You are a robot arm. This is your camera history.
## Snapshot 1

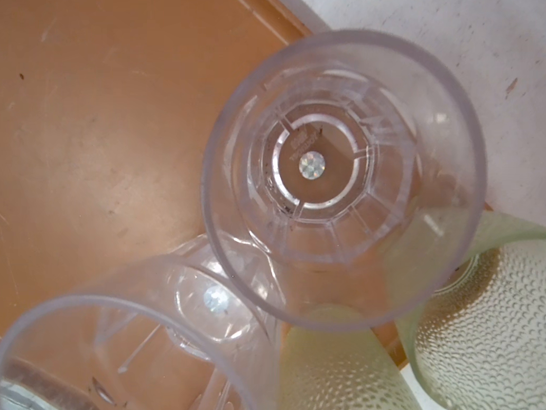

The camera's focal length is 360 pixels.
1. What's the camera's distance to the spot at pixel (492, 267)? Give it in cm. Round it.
Around 19 cm
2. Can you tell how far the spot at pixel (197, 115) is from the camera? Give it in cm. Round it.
Around 19 cm
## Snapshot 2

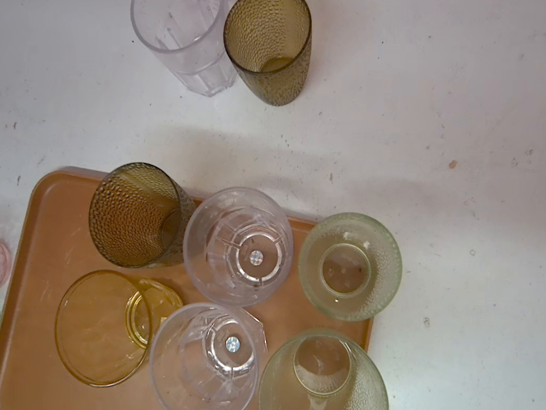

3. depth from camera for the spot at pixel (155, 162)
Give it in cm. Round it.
Around 39 cm
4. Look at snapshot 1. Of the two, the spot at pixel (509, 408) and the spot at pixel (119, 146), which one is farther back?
The spot at pixel (119, 146)
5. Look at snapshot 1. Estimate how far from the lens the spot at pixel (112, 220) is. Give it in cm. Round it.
Around 21 cm
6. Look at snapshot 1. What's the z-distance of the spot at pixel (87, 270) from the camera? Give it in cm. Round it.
Around 22 cm
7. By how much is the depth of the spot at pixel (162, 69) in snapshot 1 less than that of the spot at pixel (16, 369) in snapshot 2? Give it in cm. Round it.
18 cm
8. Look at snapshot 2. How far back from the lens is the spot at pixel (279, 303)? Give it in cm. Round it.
Around 33 cm
